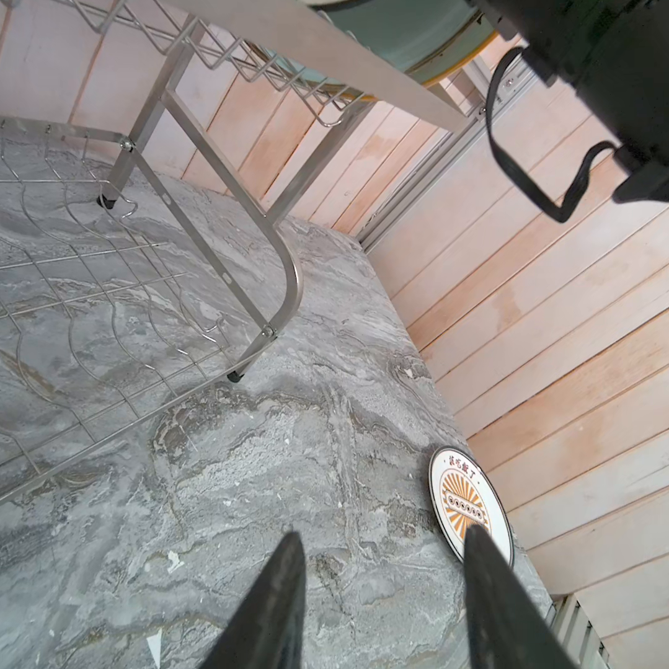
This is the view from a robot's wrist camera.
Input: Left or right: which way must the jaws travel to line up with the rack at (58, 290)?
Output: To grasp the rack at (58, 290), the jaws have to slide left.
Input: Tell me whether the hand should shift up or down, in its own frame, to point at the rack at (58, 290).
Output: To aim directly at the rack at (58, 290), the end effector must shift, in its own frame, down.
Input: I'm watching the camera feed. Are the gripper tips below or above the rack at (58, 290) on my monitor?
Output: The gripper tips appear below the rack at (58, 290) in the photo.
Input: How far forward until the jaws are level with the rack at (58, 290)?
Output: In the gripper's forward direction, the gap from the tips to the rack at (58, 290) measures 26.6 cm.
